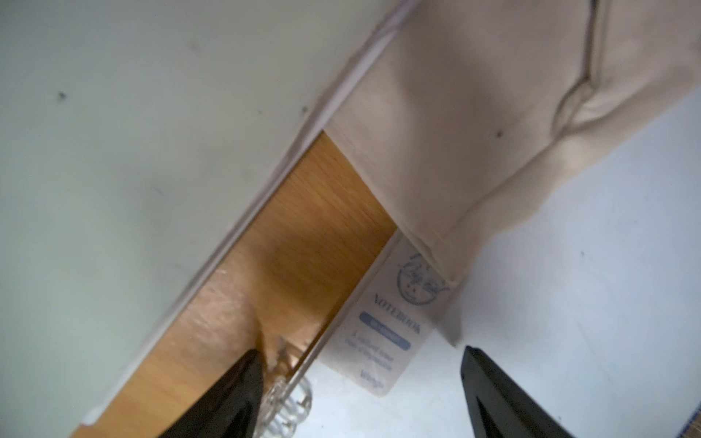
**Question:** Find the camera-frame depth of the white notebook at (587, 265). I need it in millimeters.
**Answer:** 103 mm

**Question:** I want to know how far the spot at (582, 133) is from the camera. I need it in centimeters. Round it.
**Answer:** 9 cm

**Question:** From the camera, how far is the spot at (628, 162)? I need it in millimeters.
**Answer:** 97 mm

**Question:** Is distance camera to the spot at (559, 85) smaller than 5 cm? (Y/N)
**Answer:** N

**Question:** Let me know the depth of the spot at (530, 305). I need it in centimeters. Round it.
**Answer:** 10 cm

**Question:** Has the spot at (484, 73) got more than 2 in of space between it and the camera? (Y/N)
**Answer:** Y

